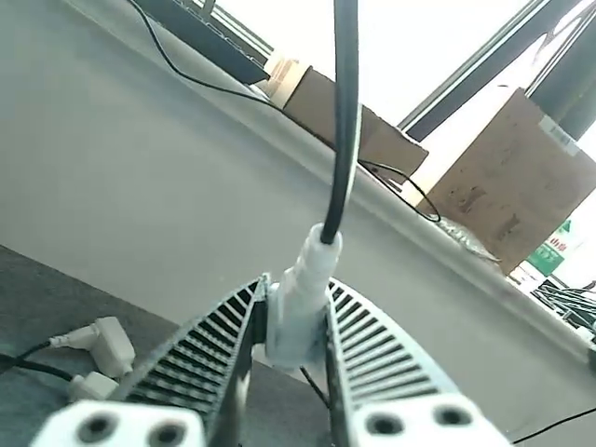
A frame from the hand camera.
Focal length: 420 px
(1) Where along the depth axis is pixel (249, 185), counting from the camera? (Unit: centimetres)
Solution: around 43.4 centimetres
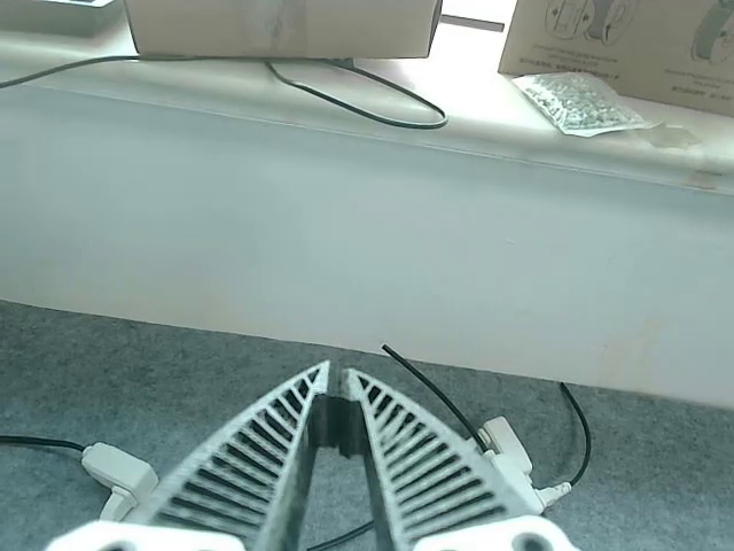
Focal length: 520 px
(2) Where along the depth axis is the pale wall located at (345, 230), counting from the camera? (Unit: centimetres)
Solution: around 41.0 centimetres
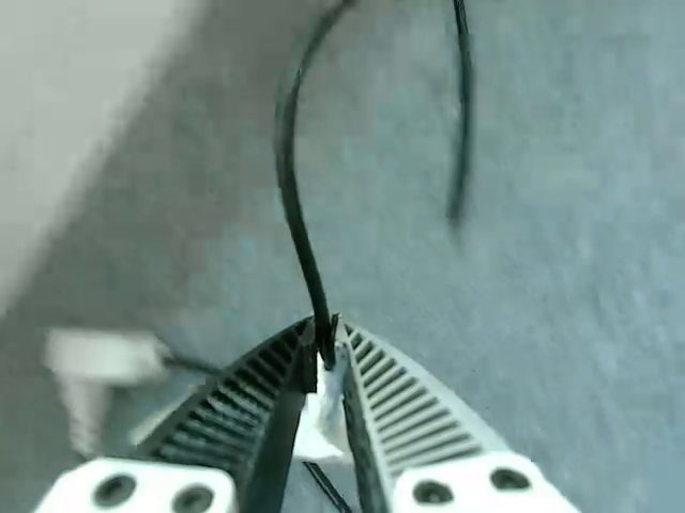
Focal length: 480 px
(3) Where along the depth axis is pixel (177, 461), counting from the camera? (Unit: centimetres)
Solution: around 8.0 centimetres
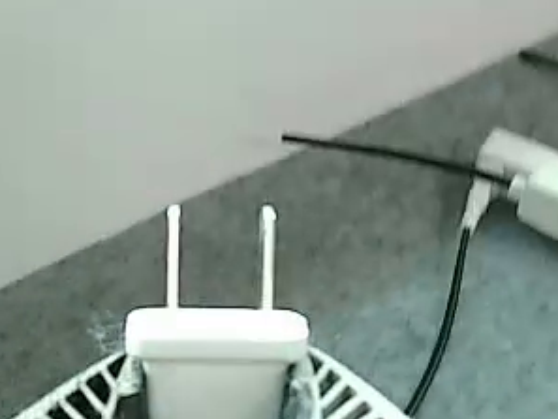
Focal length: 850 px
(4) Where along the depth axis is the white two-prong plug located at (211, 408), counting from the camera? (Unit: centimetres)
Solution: around 13.4 centimetres
